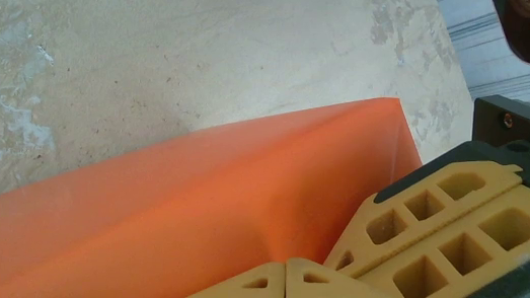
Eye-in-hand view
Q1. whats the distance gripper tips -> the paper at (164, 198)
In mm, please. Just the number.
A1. 34

